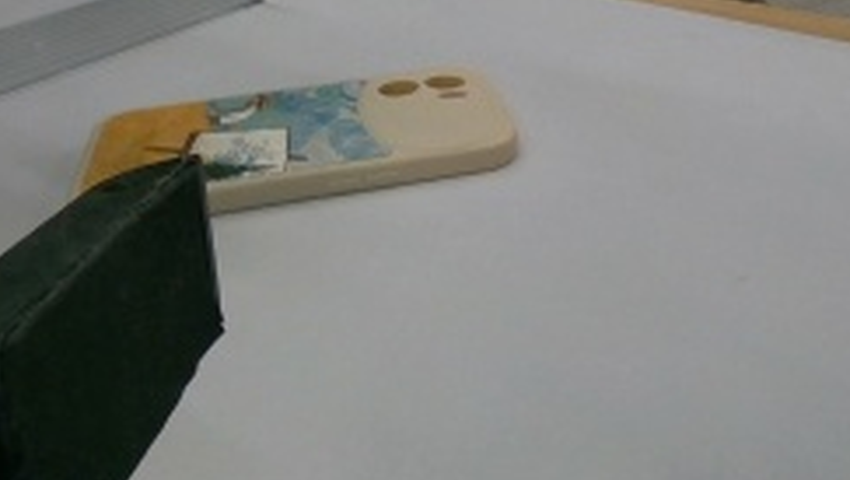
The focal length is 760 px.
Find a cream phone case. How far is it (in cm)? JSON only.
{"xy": [358, 134], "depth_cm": 30.3}
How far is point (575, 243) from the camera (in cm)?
25.8
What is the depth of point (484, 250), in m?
0.257
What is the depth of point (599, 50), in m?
0.402
